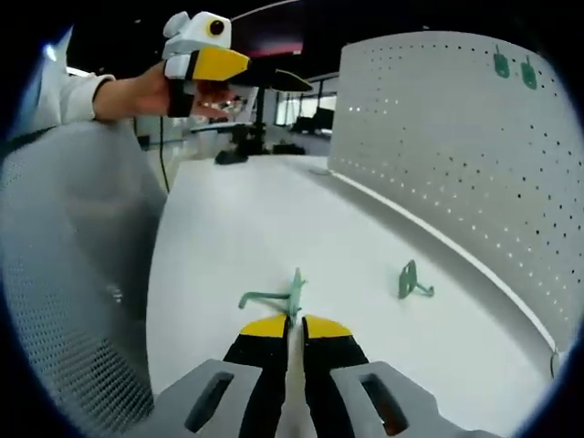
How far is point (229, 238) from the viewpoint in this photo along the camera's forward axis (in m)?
0.202

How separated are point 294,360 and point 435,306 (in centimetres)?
14.0

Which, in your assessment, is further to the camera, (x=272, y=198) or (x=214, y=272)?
(x=272, y=198)

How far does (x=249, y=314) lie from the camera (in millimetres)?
125

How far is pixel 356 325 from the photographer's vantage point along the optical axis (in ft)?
0.406

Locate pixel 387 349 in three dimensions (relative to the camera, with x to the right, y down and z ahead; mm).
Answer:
(64, 86, 104)

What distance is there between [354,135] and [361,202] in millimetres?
171

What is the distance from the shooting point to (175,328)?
101 mm

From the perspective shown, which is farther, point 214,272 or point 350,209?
point 350,209

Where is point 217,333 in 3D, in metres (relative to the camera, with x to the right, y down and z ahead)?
(-0.051, 0.071, 0.106)

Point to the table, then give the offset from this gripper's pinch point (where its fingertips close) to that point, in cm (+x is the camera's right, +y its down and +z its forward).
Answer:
(228,228), offset (-9.0, -5.3, 9.2)

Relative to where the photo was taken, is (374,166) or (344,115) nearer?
(374,166)

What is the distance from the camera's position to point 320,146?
2.275 meters

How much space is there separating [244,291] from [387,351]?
11.7 cm

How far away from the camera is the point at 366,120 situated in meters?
0.352

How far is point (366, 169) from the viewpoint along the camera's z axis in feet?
1.260

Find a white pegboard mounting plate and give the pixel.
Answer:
(456, 155)

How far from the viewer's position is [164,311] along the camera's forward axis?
0.109 metres
